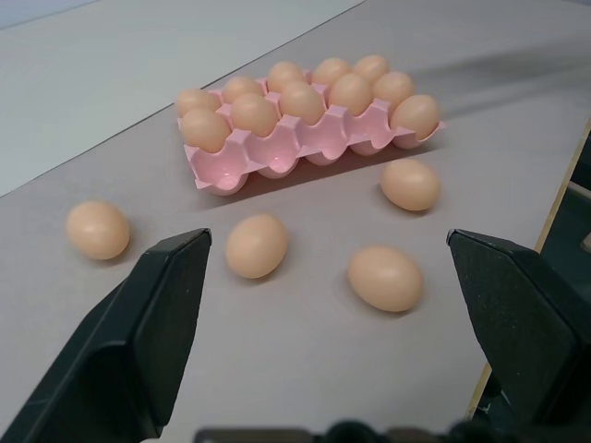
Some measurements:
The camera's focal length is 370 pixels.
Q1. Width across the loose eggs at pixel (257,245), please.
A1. About 5 centimeters.

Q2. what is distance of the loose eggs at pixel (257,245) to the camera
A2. I'd say 23 centimeters.

